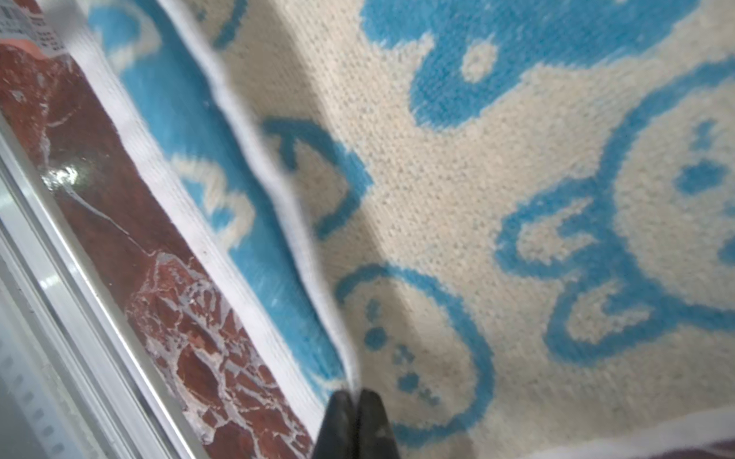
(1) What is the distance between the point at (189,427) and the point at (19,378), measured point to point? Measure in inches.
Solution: approx. 5.2in
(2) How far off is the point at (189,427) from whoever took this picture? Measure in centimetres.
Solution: approx. 17.9cm
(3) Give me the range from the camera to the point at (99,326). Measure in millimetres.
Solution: approx. 184mm
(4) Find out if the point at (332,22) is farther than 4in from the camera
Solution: no
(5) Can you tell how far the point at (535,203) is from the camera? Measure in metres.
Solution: approx. 0.086m
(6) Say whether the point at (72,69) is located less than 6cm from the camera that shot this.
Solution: no
